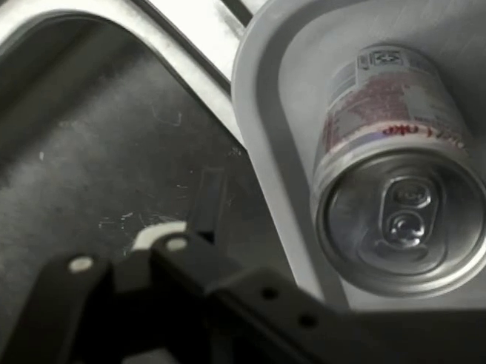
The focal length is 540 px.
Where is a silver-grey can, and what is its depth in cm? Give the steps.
Location: (405, 211)
Edges: (313, 207), (472, 143)
Span in pixels = sqrt((472 - 313)^2 + (207 - 143)^2) = 171 px
True span ≈ 5.1 cm
Depth = focal length * true span / span in pixels = 540 * 5.1 / 171 = 16.1 cm
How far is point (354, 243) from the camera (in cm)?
16.4
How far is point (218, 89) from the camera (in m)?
0.272
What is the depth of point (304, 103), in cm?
26.1
